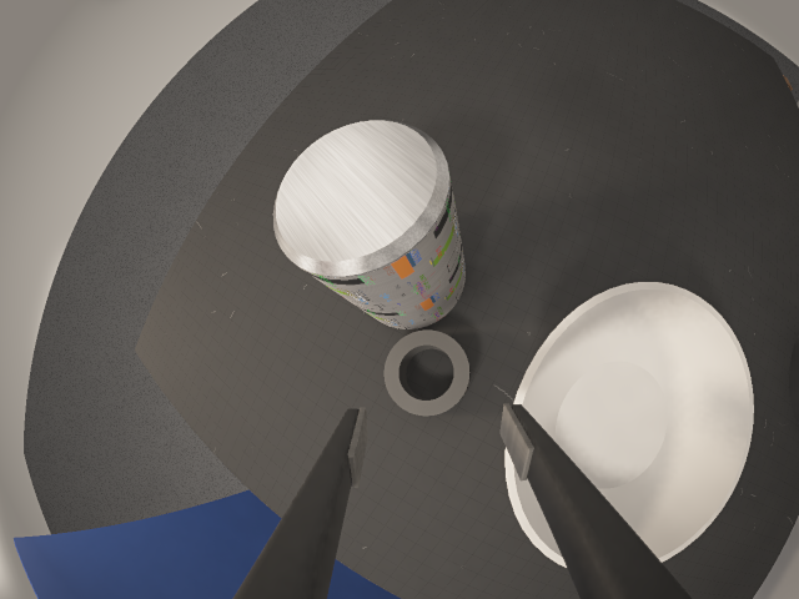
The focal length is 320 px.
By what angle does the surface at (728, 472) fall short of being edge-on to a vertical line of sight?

24 degrees

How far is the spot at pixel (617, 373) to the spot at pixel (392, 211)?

0.17 meters

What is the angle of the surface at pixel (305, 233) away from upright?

90 degrees

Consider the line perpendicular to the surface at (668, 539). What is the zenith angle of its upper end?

65 degrees

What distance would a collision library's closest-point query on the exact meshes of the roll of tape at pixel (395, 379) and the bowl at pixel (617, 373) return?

0.04 meters

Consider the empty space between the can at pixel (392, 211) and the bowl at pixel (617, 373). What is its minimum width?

0.05 meters

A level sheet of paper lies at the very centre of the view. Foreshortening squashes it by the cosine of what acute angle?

21 degrees

